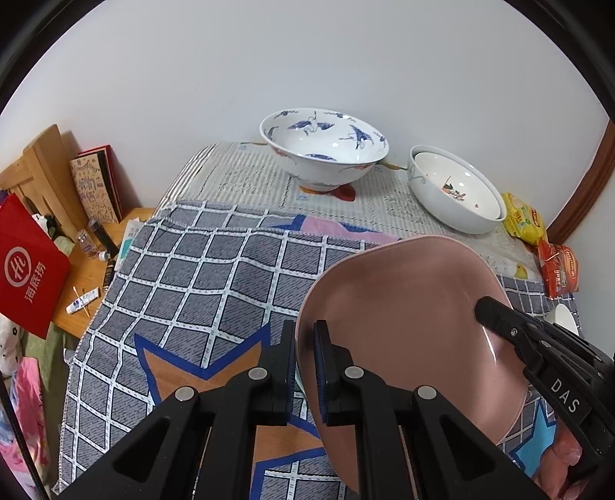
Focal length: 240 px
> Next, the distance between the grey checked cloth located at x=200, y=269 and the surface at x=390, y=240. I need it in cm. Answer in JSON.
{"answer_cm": 21.9}
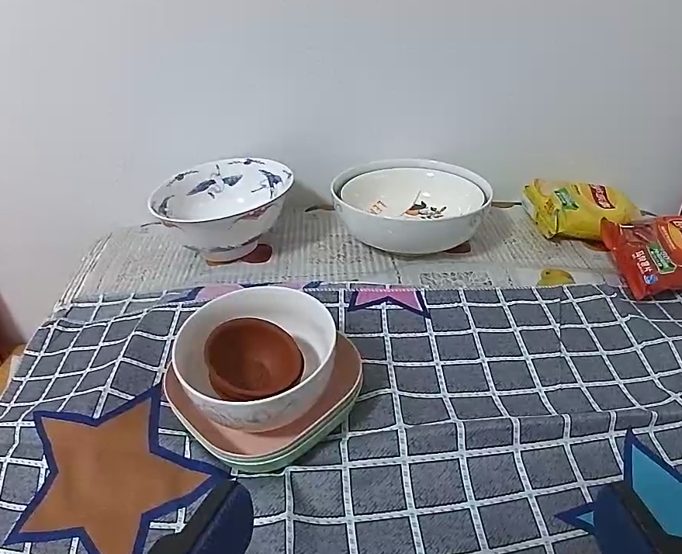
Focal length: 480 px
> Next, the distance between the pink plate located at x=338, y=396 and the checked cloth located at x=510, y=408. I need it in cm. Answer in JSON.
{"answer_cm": 14.3}
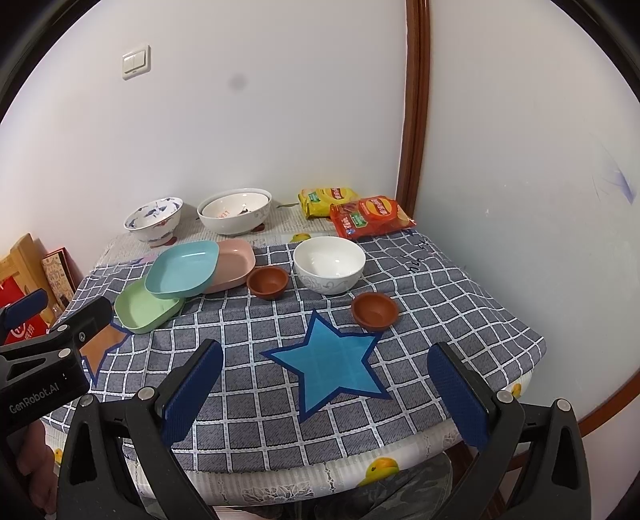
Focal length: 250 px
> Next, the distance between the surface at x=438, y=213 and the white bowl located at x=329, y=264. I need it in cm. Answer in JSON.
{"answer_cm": 43.4}
